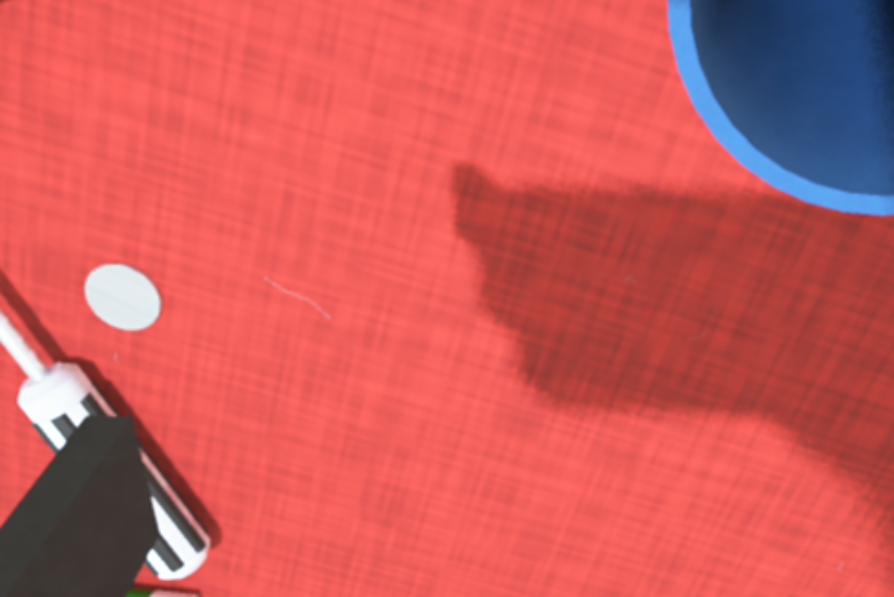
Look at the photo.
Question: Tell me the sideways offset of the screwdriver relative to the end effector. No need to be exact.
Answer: Maybe 6 in left.

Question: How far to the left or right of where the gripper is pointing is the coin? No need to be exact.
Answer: Probably 5 in left.

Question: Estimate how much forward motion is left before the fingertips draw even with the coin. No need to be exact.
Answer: Roughly 5 in.

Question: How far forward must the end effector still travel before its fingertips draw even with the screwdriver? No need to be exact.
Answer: I'd say 5 in.

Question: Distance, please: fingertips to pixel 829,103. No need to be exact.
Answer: Approximately 3 in.

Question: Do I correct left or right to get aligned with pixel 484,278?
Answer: The answer is left.

